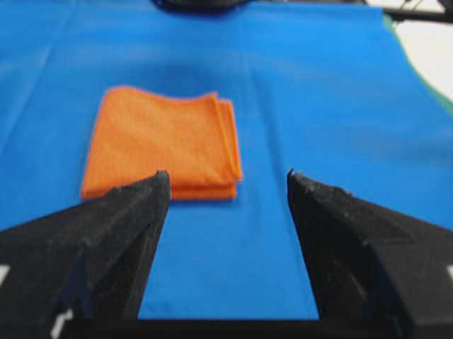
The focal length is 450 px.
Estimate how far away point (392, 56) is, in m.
0.674
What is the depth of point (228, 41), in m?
0.670
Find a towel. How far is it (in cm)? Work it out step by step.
Pixel: (159, 142)
Opposite edges: (91, 142), (237, 144)
Apparent size = √((237 − 91)² + (144 − 142)²) = 146 px
Actual size ≈ 14.7 cm
Distance from the camera = focal length × actual size / apparent size = 450 × 14.7 / 146 = 45.3 cm
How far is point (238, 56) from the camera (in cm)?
63.8
